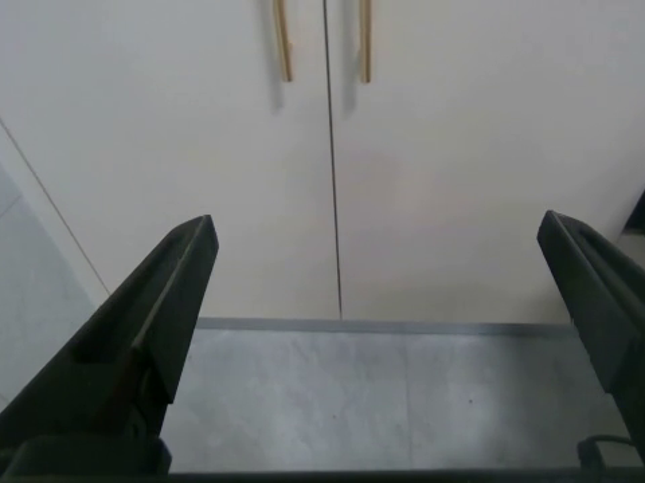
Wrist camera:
Question: As seen in the photo, which lies farther from the camera: the floor at (x=363, y=403) or the spot at (x=66, y=118)?
Answer: the floor at (x=363, y=403)

Question: What's the 3D distance the spot at (x=391, y=86) to the floor at (x=363, y=403) (cm)? A rough figure will do. Spell it out.
Answer: fifty-three centimetres

Question: the depth at the spot at (x=372, y=269) (cm)? A rough figure will do. Spell it out.
Answer: sixty-six centimetres

Question: camera distance: the spot at (x=391, y=86) less than the spot at (x=280, y=175)? True or false?
Answer: true

Question: What is the depth value of the spot at (x=83, y=66) (cm)? A rough figure will do. Spell it out.
Answer: forty-eight centimetres

Question: Need depth of the spot at (x=496, y=452) from the camera. Use cm. A rough figure will do. Spell it out.
Answer: sixty-seven centimetres

Question: Compute the depth of the spot at (x=272, y=456) in camera coordinates. Use cm. A rough figure will do. Spell it out.
Answer: seventy centimetres

